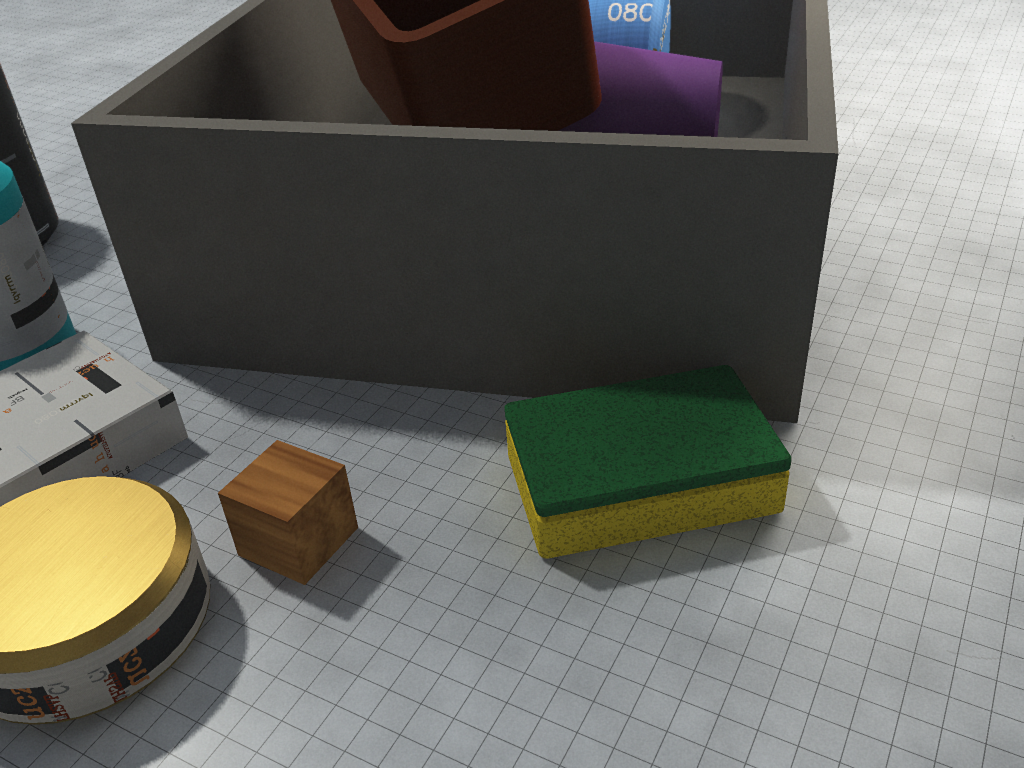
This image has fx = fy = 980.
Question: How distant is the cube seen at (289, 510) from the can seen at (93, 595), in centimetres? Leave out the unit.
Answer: 6.7

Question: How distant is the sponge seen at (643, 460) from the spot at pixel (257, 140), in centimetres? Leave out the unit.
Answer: 19.5

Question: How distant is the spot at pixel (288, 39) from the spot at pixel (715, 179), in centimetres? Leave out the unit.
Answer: 31.1

